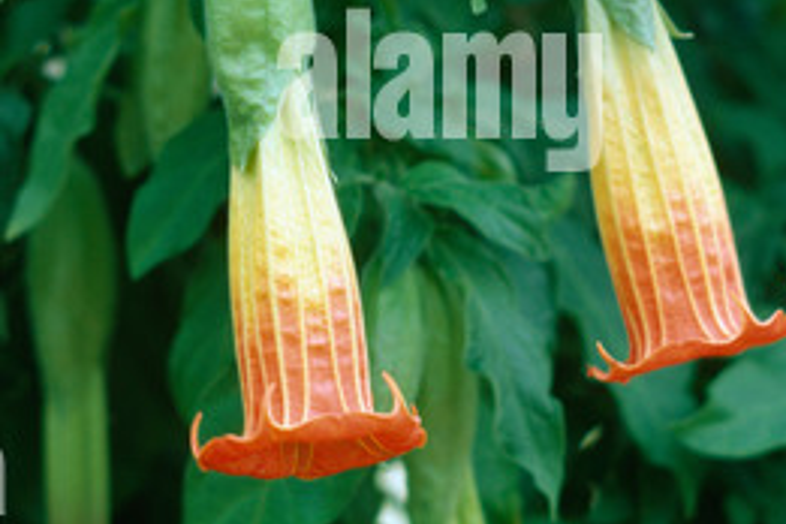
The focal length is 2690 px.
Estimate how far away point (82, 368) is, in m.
0.916
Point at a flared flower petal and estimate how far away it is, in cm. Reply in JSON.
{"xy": [667, 218], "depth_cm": 74.3}
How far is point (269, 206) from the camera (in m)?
0.724
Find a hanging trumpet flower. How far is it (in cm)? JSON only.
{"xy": [284, 203], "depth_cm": 72.3}
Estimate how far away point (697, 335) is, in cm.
73.2
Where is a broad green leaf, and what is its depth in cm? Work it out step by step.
Pixel: (513, 356)
Edge pixels: (480, 242), (552, 510)
Apparent size = √((552 − 480)² + (510 − 242)²) = 278 px
True size ≈ 8.4 cm
Depth = focal length × true size / apparent size = 2690 × 8.4 / 278 = 81.3 cm
